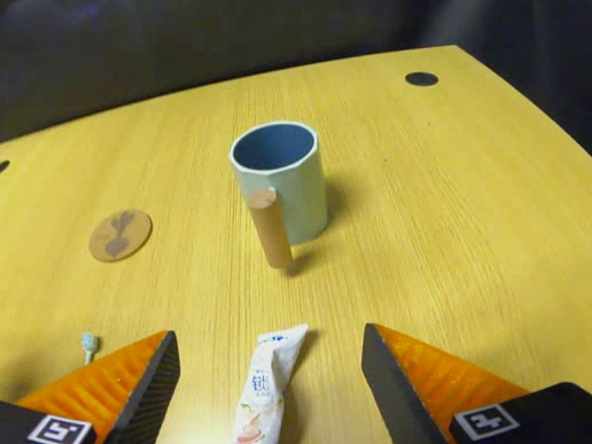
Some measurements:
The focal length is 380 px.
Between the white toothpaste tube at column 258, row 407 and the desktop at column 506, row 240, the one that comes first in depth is the white toothpaste tube.
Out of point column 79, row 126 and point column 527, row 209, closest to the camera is point column 527, row 209.
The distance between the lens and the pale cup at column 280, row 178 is 28.2 cm.
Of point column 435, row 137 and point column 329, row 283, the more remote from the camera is point column 435, row 137.
